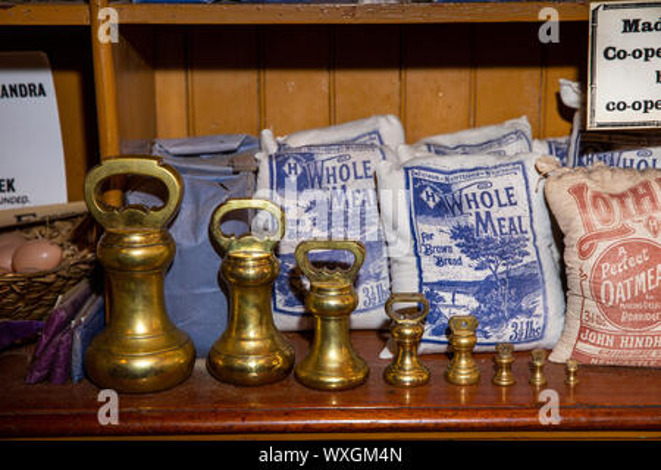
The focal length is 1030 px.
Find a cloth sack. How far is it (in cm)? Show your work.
Location: (473, 246)
Edge pixels: (406, 146), (541, 347)
Size in the image = √((541 − 406)² + (347 − 146)²) = 242 px
True size ≈ 25.0 cm
Depth = focal length × true size / size in the image = 1030 × 25.0 / 242 = 106.4 cm
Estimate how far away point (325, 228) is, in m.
1.107
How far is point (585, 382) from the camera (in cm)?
99.1
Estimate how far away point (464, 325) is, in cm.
100.0
